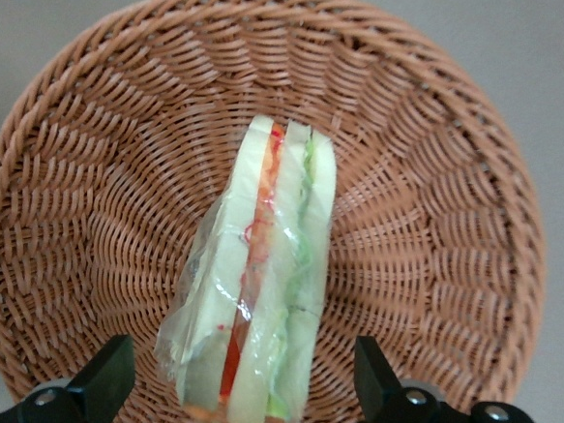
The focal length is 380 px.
Which is further off, the sandwich located at x=264, y=292 or the reddish-brown wicker basket located at x=89, y=177? The reddish-brown wicker basket.
Say the depth of the surface at x=26, y=283. ~21.2 centimetres.
Depth to the surface at x=245, y=68, please. ~20.7 centimetres.
Along the viewing direction, how far away is the surface at x=479, y=254? ~19.5 centimetres.
How far does the camera sit from the surface at x=373, y=180? ~21.9 centimetres.
The surface at x=498, y=384 or the surface at x=20, y=5: which one is nearer the camera? The surface at x=498, y=384.
